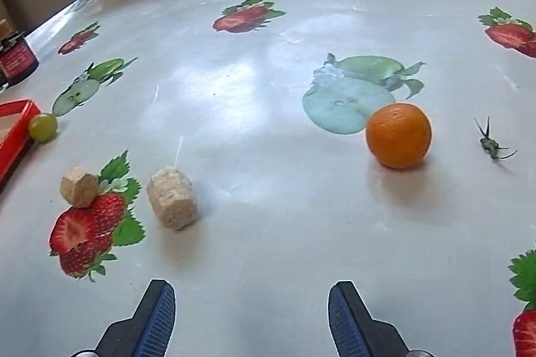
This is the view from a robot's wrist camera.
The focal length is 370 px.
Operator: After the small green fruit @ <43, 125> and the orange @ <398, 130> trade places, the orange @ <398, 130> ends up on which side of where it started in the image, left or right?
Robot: Left
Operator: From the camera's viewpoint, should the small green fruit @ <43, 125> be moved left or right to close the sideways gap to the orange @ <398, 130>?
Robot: Right
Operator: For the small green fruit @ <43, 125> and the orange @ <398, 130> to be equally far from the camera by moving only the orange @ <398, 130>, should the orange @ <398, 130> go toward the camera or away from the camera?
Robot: Away from the camera
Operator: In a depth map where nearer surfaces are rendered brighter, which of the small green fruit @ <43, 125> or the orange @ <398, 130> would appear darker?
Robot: The small green fruit
